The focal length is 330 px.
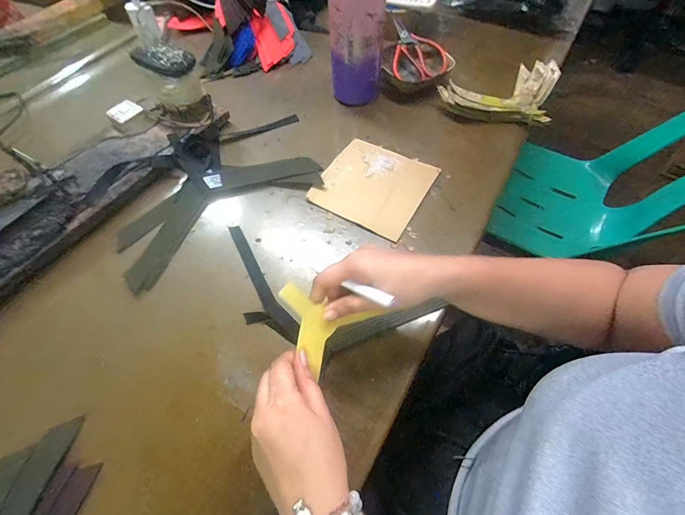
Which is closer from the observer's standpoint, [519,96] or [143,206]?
[143,206]

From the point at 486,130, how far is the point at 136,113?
614mm

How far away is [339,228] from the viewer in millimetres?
480

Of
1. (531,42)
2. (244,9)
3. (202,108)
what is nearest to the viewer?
(202,108)

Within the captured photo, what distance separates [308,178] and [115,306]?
321mm

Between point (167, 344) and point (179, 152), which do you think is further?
point (179, 152)

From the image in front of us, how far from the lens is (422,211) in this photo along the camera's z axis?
1.608ft

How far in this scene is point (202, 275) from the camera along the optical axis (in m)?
0.448

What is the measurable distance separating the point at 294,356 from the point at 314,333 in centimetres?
2.9

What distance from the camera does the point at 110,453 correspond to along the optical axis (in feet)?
1.131

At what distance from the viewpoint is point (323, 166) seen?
0.550m

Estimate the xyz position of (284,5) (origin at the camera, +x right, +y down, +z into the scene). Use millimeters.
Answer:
(-130, -566, 736)

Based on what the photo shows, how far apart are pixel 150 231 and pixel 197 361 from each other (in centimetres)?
21.6

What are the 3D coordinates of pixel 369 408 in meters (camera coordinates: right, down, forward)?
(0.029, 0.164, 0.354)

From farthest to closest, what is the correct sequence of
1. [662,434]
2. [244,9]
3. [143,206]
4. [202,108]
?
[244,9]
[202,108]
[143,206]
[662,434]

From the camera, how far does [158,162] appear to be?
52.6 cm

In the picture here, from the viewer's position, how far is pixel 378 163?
21.17 inches

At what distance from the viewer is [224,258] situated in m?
0.459

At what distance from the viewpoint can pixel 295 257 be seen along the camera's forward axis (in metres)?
0.456

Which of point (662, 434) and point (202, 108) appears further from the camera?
point (202, 108)

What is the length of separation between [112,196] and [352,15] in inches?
18.12

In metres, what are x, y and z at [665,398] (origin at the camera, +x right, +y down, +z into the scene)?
(0.177, 0.077, 0.179)

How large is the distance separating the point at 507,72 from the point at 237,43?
2.177 feet
